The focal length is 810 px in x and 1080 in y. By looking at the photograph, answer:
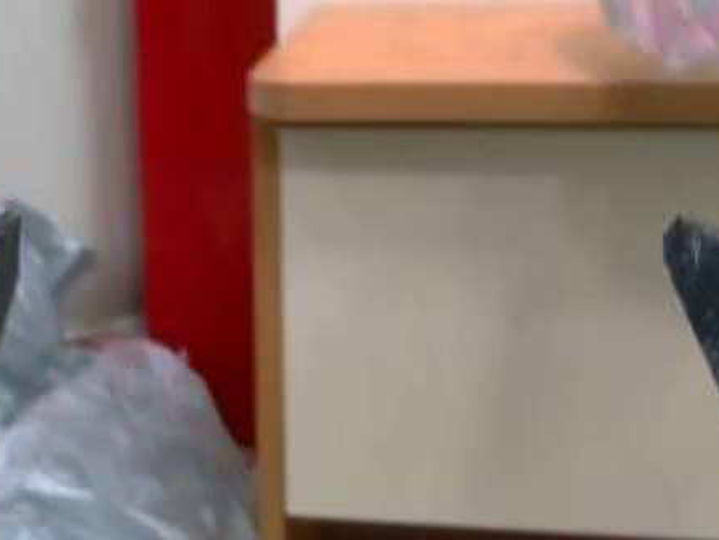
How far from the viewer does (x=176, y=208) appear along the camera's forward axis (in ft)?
2.804

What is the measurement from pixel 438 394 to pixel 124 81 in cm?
67.6

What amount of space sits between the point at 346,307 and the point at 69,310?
2.240 ft

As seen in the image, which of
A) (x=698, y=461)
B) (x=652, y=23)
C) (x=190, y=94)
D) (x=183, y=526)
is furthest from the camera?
(x=190, y=94)

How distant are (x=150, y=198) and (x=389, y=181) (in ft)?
1.843

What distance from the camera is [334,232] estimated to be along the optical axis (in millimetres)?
358

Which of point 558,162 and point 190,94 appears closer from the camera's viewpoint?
point 558,162

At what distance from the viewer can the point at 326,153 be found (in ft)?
1.142

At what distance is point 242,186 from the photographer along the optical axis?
0.838 metres

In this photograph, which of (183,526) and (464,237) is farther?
(183,526)

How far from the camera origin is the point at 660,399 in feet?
1.225

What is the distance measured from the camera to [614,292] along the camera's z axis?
0.360 metres

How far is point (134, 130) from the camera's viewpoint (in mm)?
952

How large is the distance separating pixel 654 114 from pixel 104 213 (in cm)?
75.1

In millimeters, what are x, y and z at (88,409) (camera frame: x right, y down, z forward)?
(-212, 81, 614)

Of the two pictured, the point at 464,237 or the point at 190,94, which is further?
the point at 190,94

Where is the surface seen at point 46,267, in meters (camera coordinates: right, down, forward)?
(-0.323, -0.002, 0.803)

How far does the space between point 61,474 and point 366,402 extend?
274 mm

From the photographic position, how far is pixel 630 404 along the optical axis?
0.375 metres

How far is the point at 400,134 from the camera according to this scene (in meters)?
0.344

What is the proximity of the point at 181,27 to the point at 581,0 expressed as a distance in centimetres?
40.2

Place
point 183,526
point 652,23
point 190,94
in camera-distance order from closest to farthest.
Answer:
point 652,23, point 183,526, point 190,94

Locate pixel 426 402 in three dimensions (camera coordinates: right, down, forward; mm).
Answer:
(30, 45, 378)
